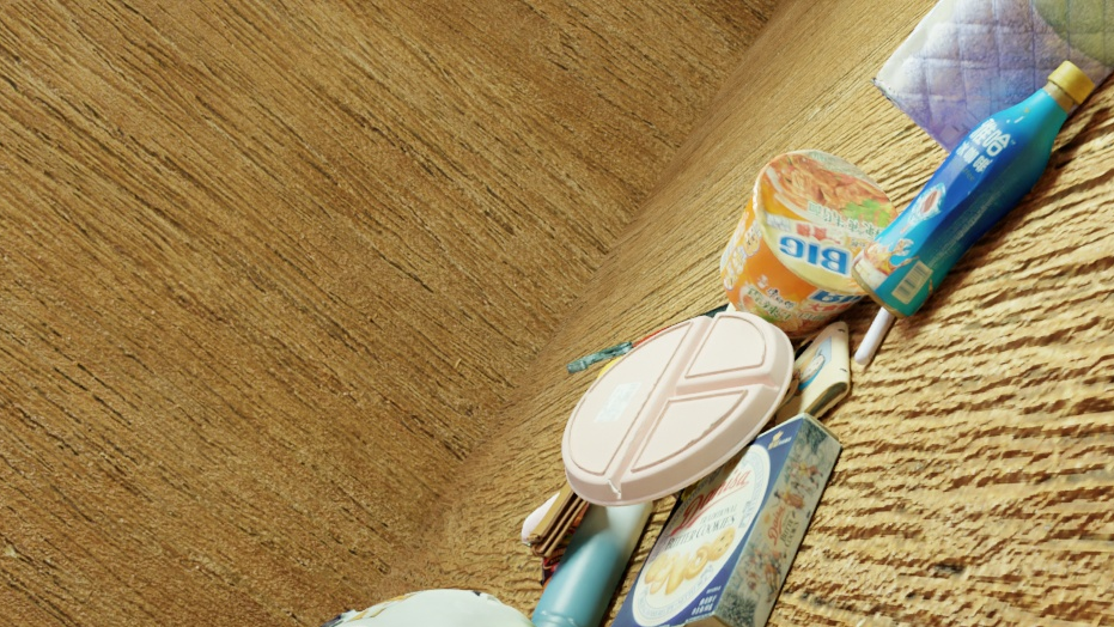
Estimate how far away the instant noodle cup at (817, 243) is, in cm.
100.2
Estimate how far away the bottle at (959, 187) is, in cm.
83.6
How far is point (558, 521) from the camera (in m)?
1.10
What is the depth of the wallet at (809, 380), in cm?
94.7
